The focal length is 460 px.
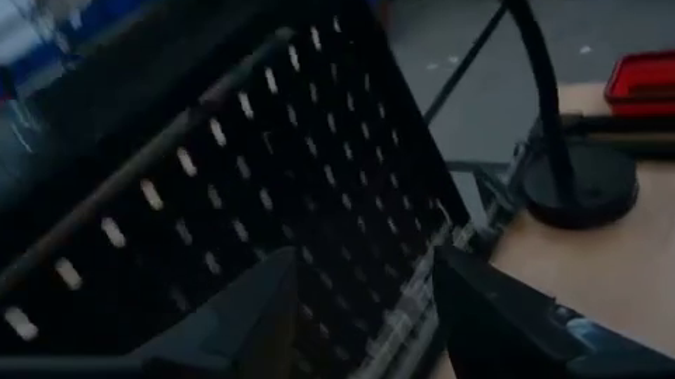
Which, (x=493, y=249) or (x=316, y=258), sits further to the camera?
(x=493, y=249)

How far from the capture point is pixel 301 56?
14.07 inches

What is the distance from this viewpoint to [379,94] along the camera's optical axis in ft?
1.415

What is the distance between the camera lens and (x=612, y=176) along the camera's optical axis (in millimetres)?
542

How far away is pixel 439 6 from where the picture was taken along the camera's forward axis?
3.290 m

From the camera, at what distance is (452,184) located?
20.86 inches

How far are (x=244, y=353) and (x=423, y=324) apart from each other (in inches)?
18.15

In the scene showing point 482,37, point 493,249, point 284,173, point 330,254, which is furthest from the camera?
point 482,37

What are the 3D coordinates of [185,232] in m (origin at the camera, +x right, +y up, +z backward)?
(-0.096, -0.027, -0.286)

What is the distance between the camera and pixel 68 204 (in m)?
0.236

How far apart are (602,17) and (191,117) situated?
8.605ft

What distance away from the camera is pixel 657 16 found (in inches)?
84.07

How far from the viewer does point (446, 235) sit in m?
0.521

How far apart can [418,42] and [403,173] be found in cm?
271.4

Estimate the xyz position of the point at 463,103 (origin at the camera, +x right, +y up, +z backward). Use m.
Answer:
(0.613, 0.420, -2.233)

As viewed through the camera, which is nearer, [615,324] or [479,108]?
[615,324]

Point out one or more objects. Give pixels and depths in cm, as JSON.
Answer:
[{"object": "board", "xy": [279, 170], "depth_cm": 34.2}]

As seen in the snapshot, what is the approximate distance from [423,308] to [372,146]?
189 mm
